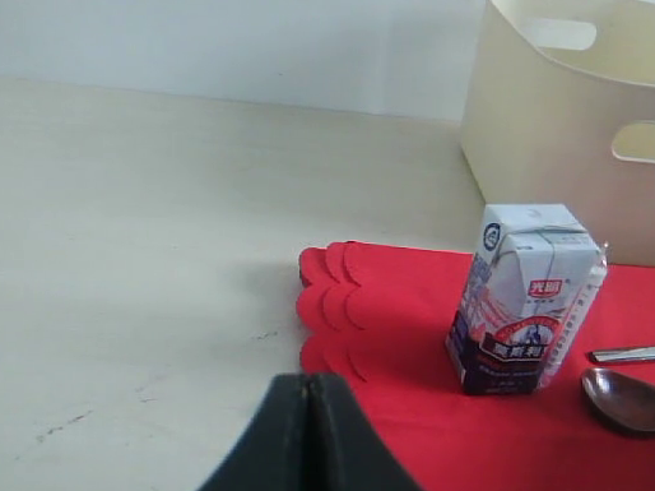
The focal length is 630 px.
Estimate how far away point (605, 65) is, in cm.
62.0
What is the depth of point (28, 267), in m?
0.423
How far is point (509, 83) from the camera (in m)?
0.489
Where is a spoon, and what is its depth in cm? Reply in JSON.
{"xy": [639, 407], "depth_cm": 34.8}
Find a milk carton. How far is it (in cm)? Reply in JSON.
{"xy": [537, 264], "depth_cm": 29.3}
